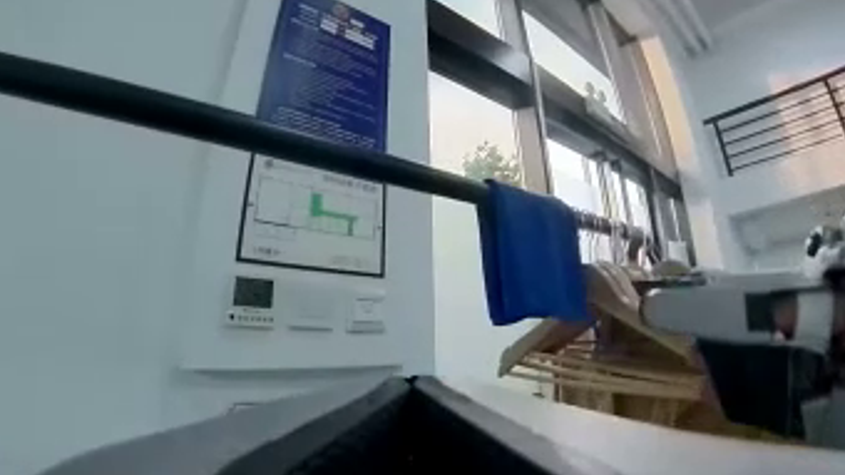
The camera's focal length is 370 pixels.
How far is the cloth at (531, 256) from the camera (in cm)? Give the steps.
Actual span ~ 12.9 cm
Edges: (524, 190), (539, 316)
Span in the image = sqrt((539 - 524)**2 + (316 - 190)**2) = 127 px
Distance = focal length * actual span / span in the image = 370 * 12.9 / 127 = 37.6 cm
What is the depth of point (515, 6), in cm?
208.0
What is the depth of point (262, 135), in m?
0.240
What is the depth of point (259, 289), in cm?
60.3
